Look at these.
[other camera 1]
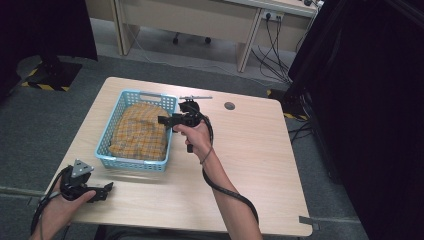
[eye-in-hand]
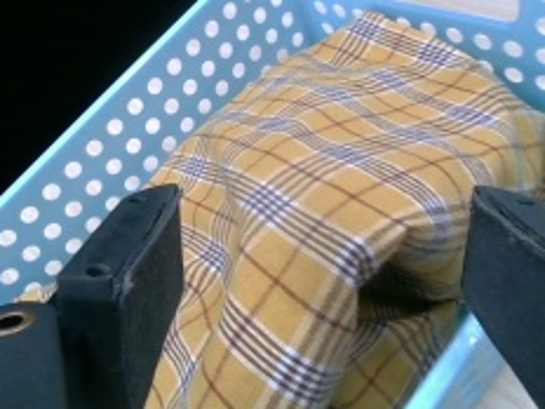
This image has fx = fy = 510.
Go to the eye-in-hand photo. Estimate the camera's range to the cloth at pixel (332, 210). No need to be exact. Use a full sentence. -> The depth of the cloth at pixel (332, 210) is 14 cm.
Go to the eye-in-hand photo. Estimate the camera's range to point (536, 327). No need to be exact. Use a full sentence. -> From where the picture was taken, point (536, 327) is about 8 cm away.
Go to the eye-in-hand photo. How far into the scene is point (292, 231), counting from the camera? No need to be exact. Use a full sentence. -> Looking through the camera, point (292, 231) is about 14 cm away.
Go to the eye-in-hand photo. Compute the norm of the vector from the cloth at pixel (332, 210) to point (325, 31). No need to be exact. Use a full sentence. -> The cloth at pixel (332, 210) and point (325, 31) sit about 21 cm from each other.
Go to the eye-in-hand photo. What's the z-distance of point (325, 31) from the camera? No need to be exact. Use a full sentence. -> The camera is separated from point (325, 31) by 31 cm.
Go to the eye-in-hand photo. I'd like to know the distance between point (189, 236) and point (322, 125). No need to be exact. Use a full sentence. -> In the real scene, point (189, 236) and point (322, 125) are separated by 7 cm, point to point.
